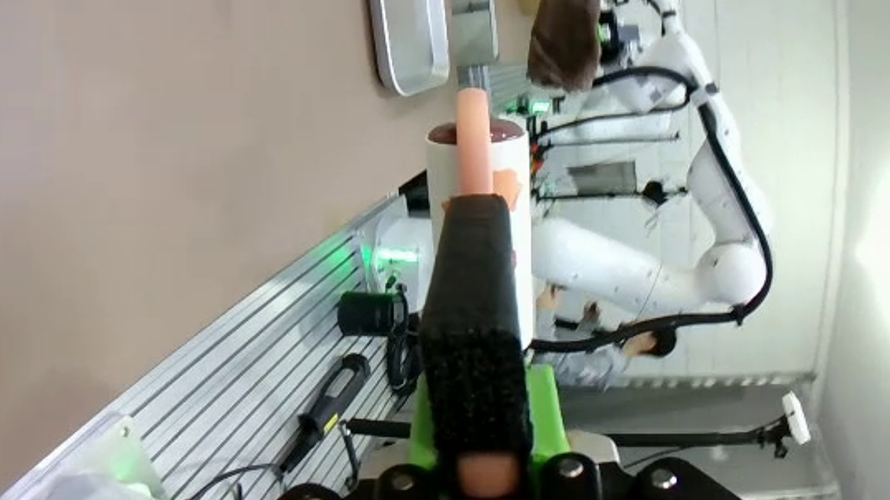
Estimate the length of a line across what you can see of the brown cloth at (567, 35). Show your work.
Actual span ≈ 9.3 cm
Edge pixels: (531, 31), (597, 39)
Span in the image = sqrt((597 - 531)^2 + (39 - 31)^2) = 66 px
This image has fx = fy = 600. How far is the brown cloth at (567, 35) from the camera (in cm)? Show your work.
Distance from the camera = focal length * actual span / span in the image = 600 * 9.3 / 66 = 84.5 cm
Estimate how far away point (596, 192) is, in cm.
284.8
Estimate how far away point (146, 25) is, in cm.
38.6
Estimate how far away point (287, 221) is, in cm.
60.3
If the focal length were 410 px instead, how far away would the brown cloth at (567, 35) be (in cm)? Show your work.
Distance from the camera = focal length * actual span / span in the image = 410 * 9.3 / 66 = 57.8 cm
